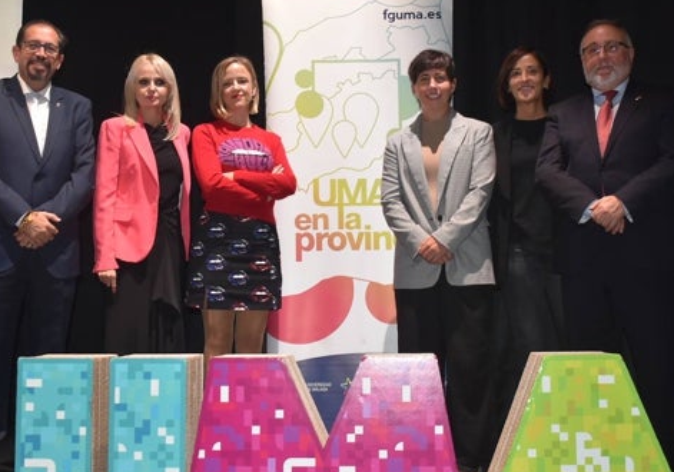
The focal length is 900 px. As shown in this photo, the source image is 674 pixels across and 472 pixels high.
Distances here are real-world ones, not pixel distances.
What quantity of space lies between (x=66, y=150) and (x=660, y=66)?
253cm

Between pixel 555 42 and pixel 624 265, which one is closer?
pixel 624 265

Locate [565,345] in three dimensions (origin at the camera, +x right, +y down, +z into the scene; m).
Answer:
(0.83, 0.40, 3.30)

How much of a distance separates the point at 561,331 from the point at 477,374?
0.36 m

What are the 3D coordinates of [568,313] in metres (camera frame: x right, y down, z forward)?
(0.81, 0.27, 3.17)

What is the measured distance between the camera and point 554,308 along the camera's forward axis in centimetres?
332

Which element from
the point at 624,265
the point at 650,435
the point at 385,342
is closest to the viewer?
the point at 650,435

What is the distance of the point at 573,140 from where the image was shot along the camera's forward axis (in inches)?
125

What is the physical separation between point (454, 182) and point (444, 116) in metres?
0.29

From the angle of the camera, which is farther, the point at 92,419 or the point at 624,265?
the point at 624,265

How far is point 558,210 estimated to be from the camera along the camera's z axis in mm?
3175

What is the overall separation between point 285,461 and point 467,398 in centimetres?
146

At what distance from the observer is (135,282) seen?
3220mm

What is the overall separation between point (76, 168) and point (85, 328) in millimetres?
1367

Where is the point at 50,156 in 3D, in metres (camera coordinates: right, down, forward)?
(-1.03, -0.29, 3.22)

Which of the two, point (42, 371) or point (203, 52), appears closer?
point (42, 371)

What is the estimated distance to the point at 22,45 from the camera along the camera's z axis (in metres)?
3.25

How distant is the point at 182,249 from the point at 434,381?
1586mm

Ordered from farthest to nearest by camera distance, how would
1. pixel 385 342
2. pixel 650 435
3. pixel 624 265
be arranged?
pixel 385 342 > pixel 624 265 > pixel 650 435

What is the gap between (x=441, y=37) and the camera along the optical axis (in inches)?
151

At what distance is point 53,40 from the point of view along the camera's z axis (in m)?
3.28

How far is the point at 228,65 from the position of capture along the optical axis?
132 inches

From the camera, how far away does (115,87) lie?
438 cm
